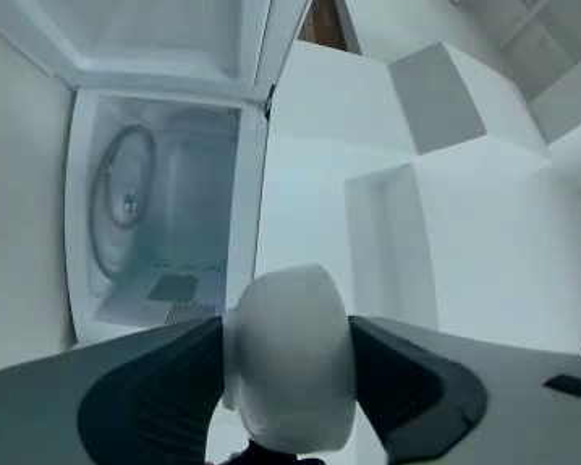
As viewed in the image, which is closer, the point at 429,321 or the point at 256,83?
the point at 256,83

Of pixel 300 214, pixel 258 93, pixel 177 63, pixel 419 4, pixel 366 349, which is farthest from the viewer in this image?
pixel 419 4

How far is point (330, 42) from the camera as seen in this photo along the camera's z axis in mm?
916

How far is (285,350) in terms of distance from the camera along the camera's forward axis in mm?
99

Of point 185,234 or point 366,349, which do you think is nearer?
point 366,349

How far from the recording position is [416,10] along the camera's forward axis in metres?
1.03

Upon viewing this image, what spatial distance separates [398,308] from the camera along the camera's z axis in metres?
0.68

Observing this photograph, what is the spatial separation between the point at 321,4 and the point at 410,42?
556mm

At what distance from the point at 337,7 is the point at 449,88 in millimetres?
857

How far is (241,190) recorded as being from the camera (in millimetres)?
265

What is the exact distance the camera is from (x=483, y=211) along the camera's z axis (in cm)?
66.6

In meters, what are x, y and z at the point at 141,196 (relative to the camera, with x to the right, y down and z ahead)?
(-0.267, -0.057, 0.395)

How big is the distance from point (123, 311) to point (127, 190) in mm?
180

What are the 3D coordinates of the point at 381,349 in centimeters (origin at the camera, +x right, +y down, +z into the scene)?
(3.3, 4.5, 8.6)

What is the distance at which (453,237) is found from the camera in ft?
1.98

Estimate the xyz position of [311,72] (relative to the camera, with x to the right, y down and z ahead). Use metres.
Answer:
(0.059, -0.439, 0.579)

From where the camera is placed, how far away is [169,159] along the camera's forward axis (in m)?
0.47

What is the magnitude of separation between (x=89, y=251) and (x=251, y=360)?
0.872 ft

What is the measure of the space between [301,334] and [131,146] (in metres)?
0.37

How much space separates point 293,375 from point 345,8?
1353mm

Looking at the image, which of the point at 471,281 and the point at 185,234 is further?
the point at 471,281

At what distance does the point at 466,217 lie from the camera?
25.08 inches

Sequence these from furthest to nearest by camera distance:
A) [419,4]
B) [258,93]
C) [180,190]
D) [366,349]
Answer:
[419,4]
[180,190]
[258,93]
[366,349]
